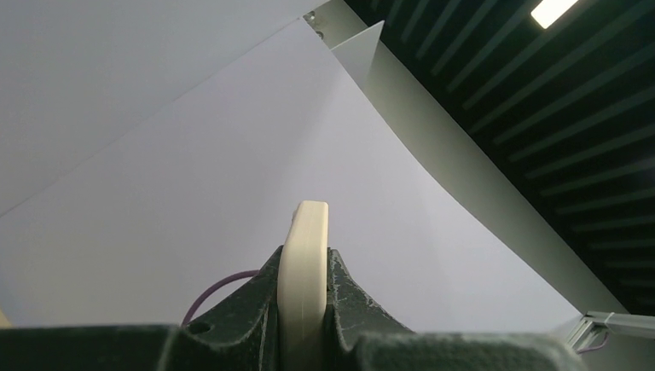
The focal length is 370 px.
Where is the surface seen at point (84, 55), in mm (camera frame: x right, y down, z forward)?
(-406, -217, 613)

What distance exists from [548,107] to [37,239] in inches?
87.45

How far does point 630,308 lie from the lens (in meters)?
2.348

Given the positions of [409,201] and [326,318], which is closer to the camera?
[326,318]

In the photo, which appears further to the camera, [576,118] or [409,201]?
[576,118]

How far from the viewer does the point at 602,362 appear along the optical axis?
2.273m

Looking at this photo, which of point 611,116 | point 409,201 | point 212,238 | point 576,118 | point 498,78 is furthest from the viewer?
point 498,78

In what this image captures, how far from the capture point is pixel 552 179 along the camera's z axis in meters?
2.276

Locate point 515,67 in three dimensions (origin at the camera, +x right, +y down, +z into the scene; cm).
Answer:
(100.0, -62.5, 195.1)

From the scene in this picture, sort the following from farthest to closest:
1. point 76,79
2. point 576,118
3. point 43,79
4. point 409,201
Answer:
point 576,118
point 409,201
point 76,79
point 43,79

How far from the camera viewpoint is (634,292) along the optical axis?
2323 mm

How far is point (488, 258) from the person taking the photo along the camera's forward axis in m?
0.878

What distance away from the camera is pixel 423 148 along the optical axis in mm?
2416

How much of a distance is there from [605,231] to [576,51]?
3.879 feet

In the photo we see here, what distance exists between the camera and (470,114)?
95.83 inches

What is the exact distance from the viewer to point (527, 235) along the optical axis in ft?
7.745

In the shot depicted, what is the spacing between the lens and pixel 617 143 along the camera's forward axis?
5.952 feet

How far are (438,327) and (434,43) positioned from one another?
193.8 cm

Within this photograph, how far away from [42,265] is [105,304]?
15.8 cm

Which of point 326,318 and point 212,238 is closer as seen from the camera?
point 326,318

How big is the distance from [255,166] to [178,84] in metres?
0.254

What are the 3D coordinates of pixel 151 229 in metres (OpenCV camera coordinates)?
(-0.390, 0.098, 0.805)

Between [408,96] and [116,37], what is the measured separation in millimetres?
2137
